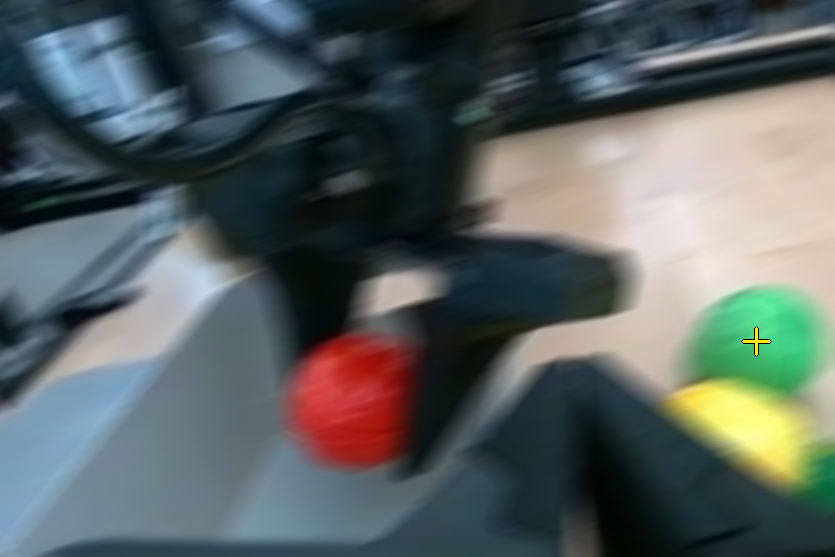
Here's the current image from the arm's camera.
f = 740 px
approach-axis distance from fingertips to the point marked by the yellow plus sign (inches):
7
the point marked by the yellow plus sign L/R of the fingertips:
right
